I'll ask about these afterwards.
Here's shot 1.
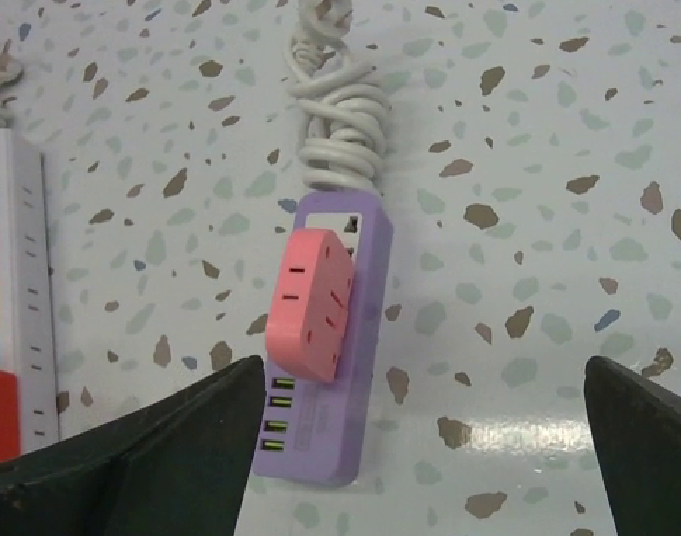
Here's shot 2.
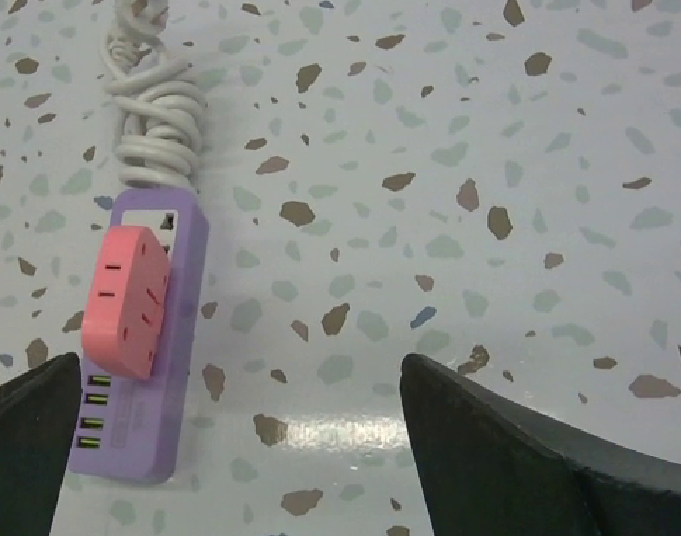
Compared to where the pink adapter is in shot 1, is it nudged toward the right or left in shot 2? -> left
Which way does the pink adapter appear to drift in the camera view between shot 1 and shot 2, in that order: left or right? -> left
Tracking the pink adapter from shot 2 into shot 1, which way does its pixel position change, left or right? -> right
